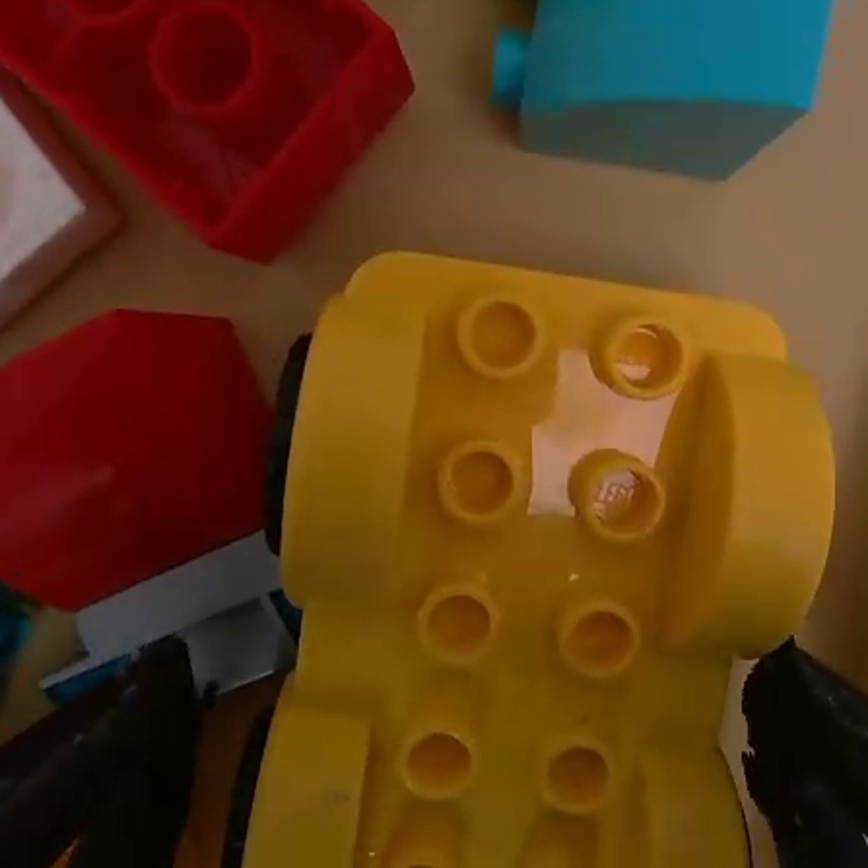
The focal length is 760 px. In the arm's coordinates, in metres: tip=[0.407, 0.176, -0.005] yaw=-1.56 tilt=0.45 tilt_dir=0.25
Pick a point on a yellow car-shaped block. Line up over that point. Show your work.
Yellow car-shaped block: at (542, 538)
Spot straight below the gripper: (467, 684)
Offset right in the image ≈ 0.010 m
Offset up in the image ≈ 0.023 m
Image right, in the arm's axes = (cos(yaw), sin(yaw)) = (cos(-1.56), sin(-1.56)) = (0.011, -1.000)
Image up, in the arm's axes = (-sin(yaw), cos(yaw)) = (1.000, 0.011)
Move = offset right × image right + offset up × image up = 0.010 × (0.011, -1.000) + 0.023 × (1.000, 0.011) = (0.023, -0.010) m
New position = tip + move = (0.407, 0.176) + (0.023, -0.010) = (0.430, 0.166) m
Length of the move = √(0.023² + (-0.010)²) = 0.025 m
Lined up before moving (within 0.02 m)? 0.025 ≥ 0.02, so no
